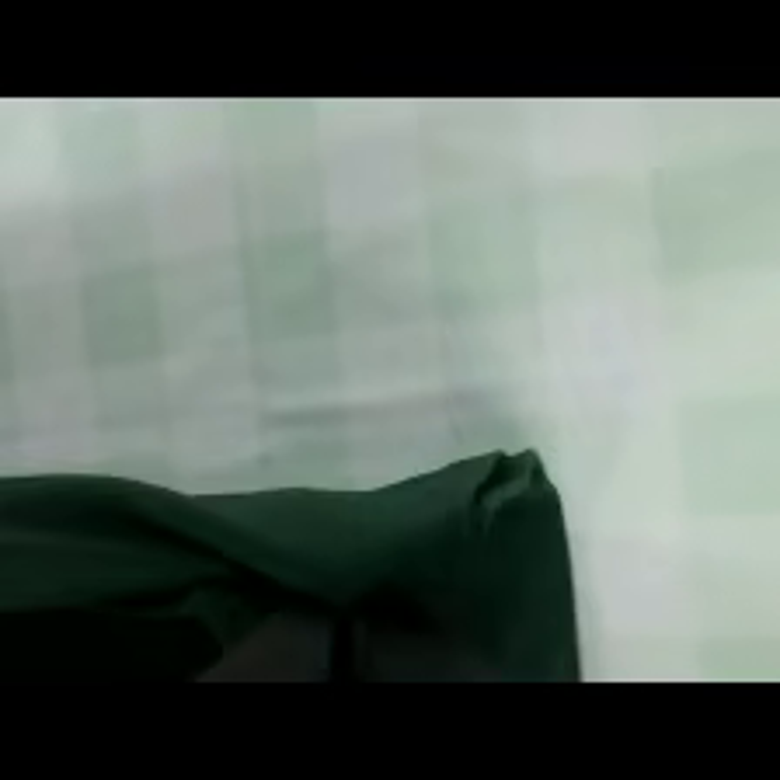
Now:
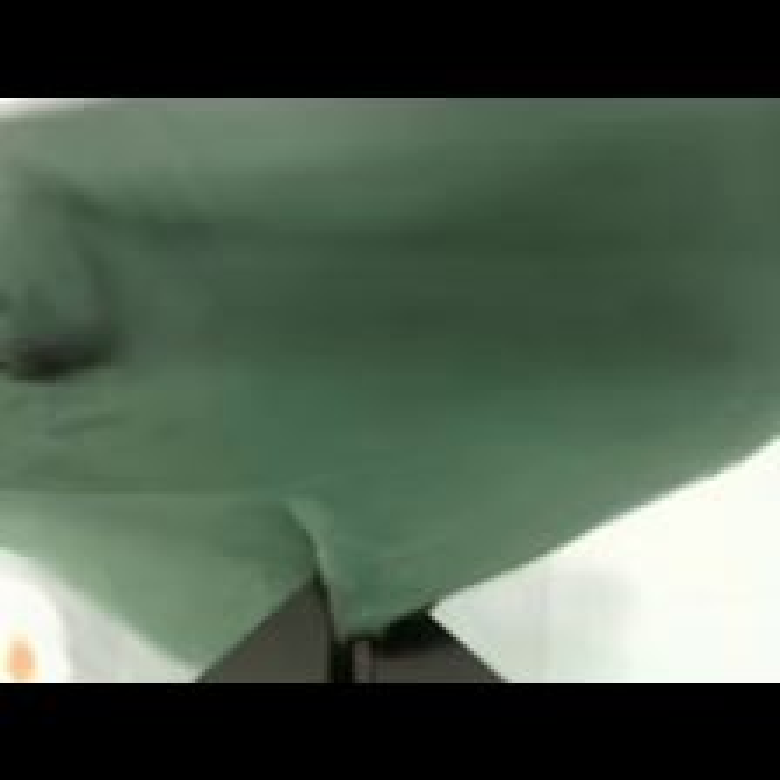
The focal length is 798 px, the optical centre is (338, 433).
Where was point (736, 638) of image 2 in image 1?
out of view
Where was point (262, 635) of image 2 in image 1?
on the gripper
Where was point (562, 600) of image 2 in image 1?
out of view
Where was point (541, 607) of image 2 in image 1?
out of view
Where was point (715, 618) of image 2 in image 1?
out of view
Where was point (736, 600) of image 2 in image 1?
out of view
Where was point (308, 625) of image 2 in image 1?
on the gripper
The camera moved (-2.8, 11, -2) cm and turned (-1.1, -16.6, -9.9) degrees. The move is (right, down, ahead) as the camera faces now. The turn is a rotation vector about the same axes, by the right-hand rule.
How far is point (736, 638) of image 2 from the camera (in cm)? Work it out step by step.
Same point in image 1: out of view, so can't triangulate
Estimated depth ≈ 31.9 cm
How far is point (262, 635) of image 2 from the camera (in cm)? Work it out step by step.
Same point in image 1: it moves with the camera, so can't triangulate
Estimated depth ≈ 14.8 cm
